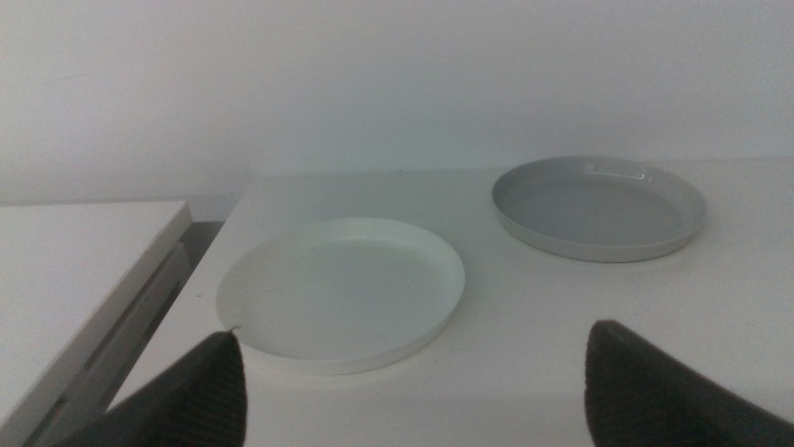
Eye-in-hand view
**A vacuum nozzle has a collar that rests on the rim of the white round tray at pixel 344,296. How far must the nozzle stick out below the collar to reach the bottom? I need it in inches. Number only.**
0.6

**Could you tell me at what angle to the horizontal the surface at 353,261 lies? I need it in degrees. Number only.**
1

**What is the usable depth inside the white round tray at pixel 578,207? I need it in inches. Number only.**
0.6

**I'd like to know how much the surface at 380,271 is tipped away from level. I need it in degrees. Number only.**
0

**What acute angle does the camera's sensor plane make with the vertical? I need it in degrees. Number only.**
29

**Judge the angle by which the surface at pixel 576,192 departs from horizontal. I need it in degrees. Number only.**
1

